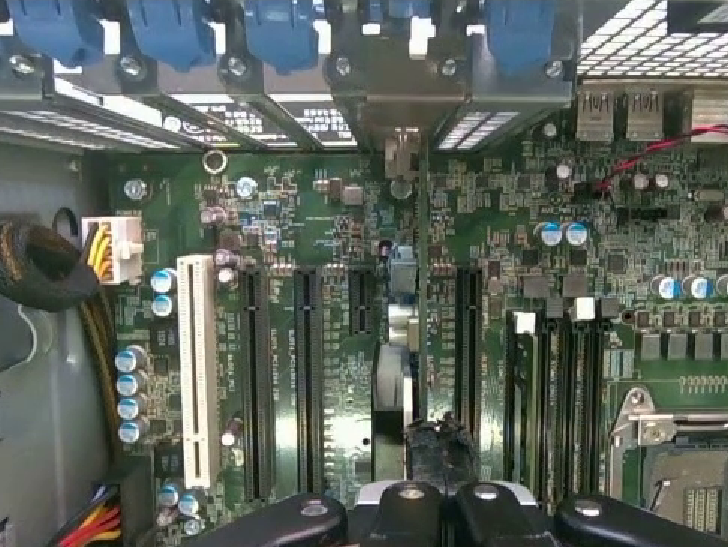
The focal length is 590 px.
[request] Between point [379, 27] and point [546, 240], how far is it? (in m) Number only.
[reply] 0.128
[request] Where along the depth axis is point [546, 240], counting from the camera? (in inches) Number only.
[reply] 8.5
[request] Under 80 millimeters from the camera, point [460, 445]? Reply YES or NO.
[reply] NO.
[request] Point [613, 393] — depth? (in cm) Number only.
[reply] 22.6
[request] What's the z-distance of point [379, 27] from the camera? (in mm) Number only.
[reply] 111
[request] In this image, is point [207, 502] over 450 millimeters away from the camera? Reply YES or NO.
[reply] NO.
